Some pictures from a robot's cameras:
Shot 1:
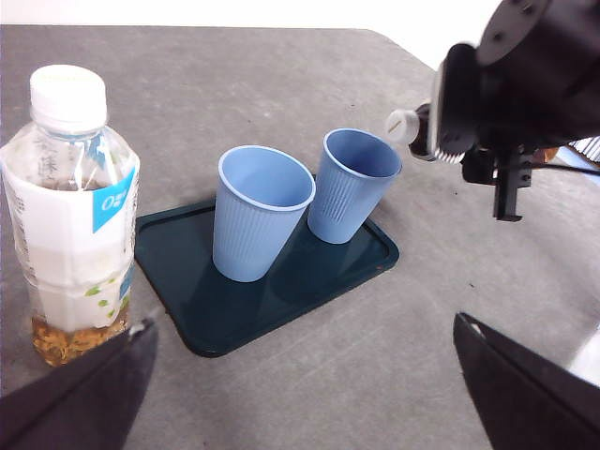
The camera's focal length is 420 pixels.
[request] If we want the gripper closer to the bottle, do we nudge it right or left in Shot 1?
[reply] left
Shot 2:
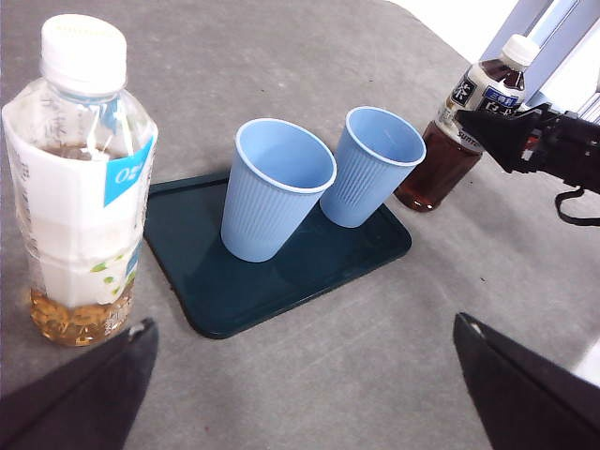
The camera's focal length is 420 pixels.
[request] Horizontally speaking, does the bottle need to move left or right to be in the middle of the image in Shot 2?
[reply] right
